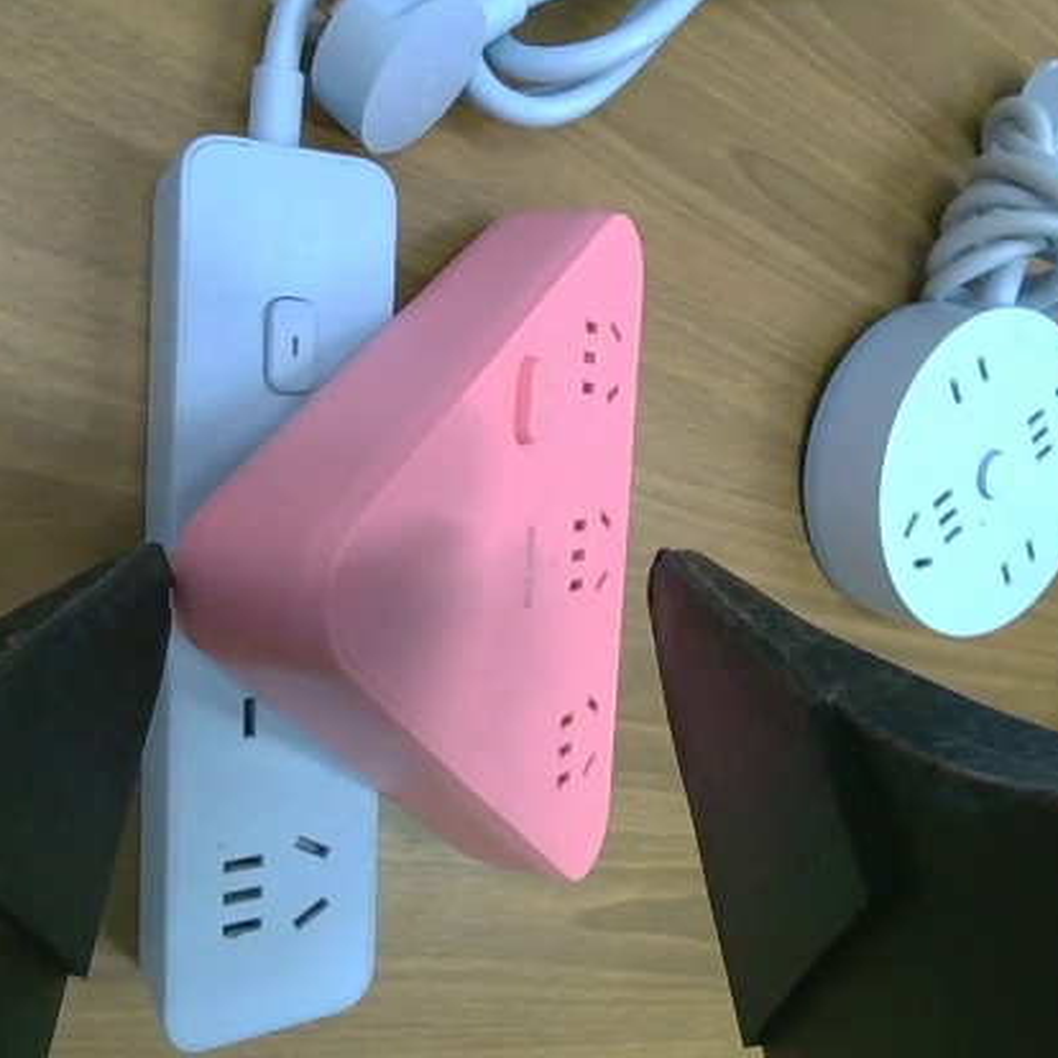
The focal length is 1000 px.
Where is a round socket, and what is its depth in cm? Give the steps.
Position in the image: (954, 471)
Opposite edges: (911, 621), (988, 311)
Span in pixels = sqrt((988 - 911)**2 + (621 - 311)**2) = 319 px
True span ~ 9.2 cm
Depth = focal length * true span / span in pixels = 1000 * 9.2 / 319 = 28.8 cm
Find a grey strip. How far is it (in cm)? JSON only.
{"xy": [274, 816], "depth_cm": 19.1}
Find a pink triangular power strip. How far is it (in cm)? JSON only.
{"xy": [468, 548], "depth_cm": 17.3}
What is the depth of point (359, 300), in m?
0.19
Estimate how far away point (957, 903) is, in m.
0.06
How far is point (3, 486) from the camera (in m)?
0.19
